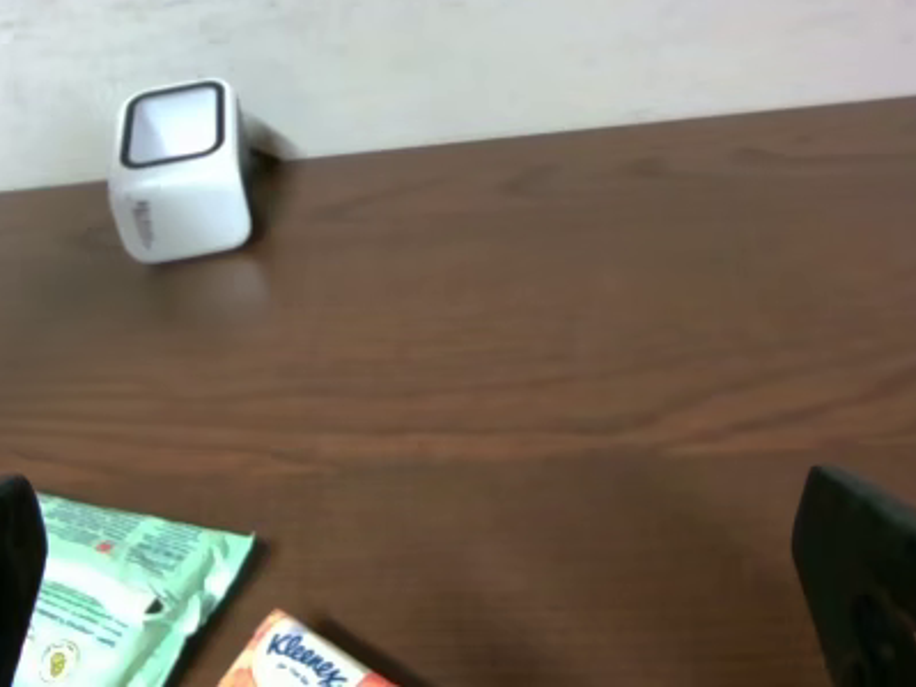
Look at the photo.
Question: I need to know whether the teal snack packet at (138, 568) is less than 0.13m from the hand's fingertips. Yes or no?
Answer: No.

